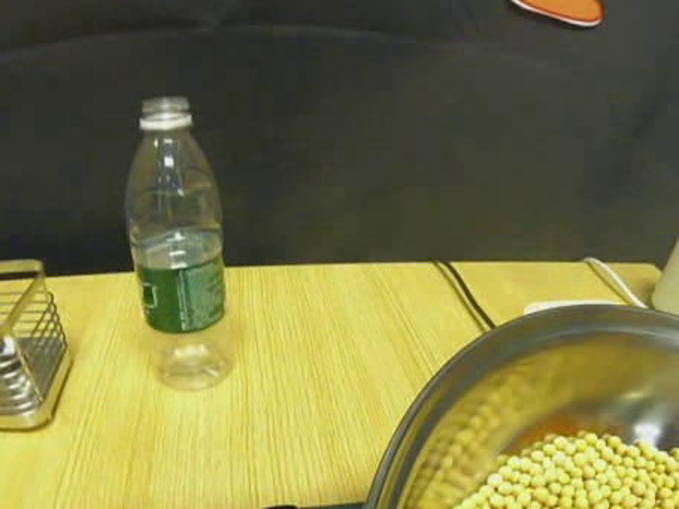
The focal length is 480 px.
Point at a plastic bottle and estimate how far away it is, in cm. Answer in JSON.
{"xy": [173, 215], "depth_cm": 28.4}
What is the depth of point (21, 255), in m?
0.58
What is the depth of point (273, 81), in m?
0.46
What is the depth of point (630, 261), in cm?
63.8
